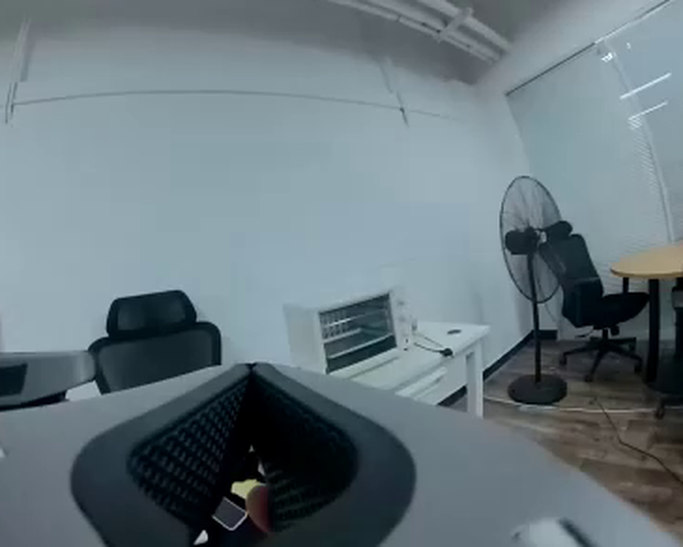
which nearer point (225, 203) or point (421, 64) ... point (225, 203)
which nearer point (423, 77) or point (253, 383) ... point (253, 383)
which nearer point (133, 169) or point (478, 73) ... point (133, 169)
point (283, 278) camera range ... 1.40 metres
point (283, 278) to point (423, 77) dist ... 2.49 metres
